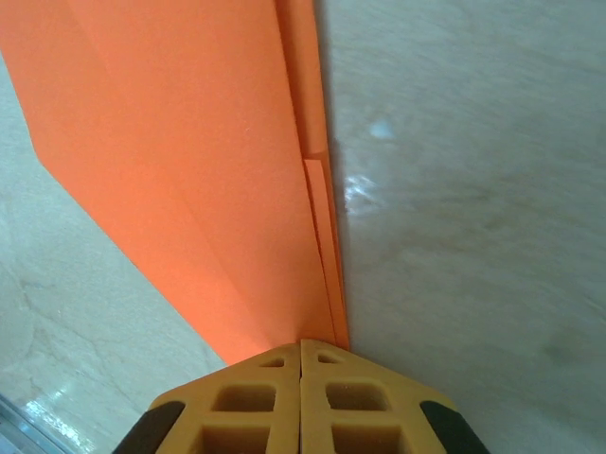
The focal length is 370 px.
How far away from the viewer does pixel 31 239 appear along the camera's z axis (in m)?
0.145

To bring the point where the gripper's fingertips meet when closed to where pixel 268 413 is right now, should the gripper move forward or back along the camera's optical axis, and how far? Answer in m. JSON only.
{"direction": "back", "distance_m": 0.033}

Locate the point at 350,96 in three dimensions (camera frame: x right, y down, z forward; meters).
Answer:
(0.008, -0.022, 0.063)

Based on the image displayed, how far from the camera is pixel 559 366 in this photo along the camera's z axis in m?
0.064

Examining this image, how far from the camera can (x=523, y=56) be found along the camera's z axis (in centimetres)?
5.0

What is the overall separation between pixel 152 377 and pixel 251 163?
107mm

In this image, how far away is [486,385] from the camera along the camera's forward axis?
2.86 inches

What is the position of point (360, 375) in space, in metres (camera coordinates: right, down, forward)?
(0.012, 0.030, 0.073)

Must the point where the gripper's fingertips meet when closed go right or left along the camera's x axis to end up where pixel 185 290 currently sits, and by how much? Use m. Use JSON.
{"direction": "left", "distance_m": 0.034}

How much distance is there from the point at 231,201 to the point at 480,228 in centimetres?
5.0

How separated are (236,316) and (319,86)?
0.210ft

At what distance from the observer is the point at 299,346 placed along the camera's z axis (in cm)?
8.6

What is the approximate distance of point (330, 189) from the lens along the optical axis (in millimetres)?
71

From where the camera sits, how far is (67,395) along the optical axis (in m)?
0.200

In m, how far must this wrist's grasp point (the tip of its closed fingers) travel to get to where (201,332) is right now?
0.036

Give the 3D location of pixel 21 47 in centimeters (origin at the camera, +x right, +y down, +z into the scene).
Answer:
(-7.3, -4.7, 9.7)

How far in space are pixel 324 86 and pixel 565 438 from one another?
0.257 ft

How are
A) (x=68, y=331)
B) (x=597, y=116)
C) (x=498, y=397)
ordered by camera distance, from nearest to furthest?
(x=597, y=116), (x=498, y=397), (x=68, y=331)

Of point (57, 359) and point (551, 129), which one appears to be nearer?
point (551, 129)

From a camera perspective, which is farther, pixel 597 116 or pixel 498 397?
pixel 498 397

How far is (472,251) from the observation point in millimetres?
64

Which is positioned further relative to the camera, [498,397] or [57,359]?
[57,359]

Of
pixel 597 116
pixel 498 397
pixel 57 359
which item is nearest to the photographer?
pixel 597 116

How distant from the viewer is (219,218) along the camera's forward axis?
0.286ft

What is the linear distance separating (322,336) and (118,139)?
70 mm

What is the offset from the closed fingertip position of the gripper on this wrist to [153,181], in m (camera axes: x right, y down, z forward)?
(-0.038, -0.045, 0.000)

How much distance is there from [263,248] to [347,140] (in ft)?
0.103
